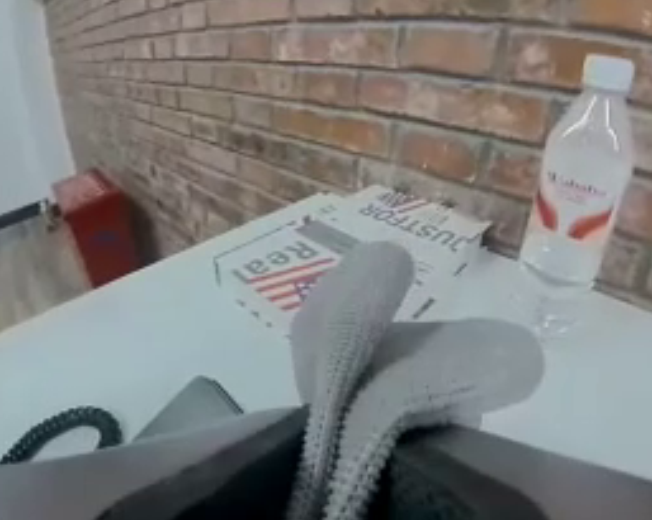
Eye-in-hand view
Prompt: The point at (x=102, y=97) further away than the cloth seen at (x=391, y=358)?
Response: yes

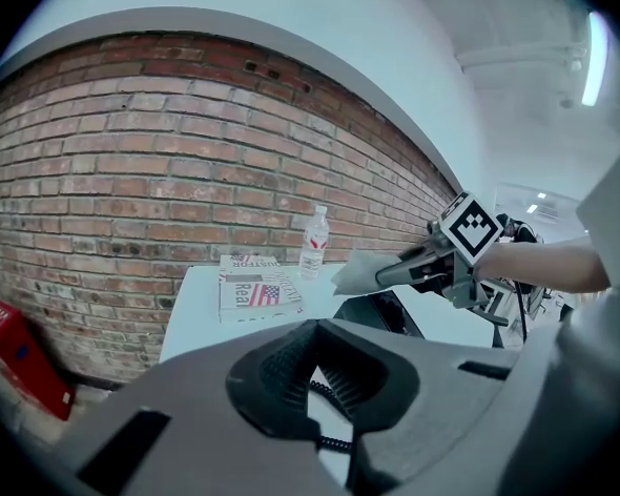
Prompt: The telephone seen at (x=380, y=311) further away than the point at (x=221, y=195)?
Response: no

